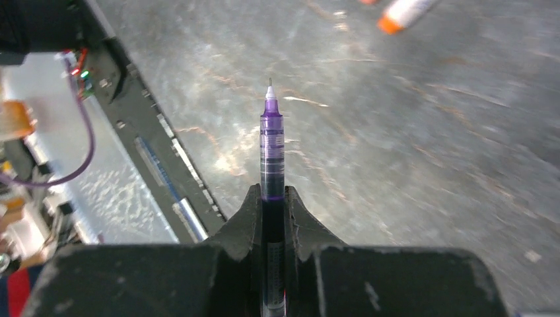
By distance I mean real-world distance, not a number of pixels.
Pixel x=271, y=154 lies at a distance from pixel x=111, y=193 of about 46 centimetres.
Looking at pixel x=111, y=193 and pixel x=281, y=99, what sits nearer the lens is pixel x=281, y=99.
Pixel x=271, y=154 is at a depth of 11 centimetres.
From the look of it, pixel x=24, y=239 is 78 centimetres from the camera.
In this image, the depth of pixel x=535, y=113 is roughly 13 centimetres.
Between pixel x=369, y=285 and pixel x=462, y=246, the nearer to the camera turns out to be pixel x=369, y=285.
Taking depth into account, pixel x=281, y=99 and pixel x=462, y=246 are 15 centimetres apart.
